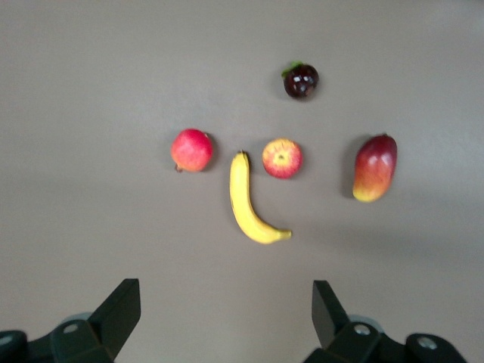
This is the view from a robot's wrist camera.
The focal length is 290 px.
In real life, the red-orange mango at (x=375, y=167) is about 12 cm long.
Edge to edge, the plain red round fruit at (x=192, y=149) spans 8 cm.
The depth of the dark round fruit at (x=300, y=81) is 50 cm.
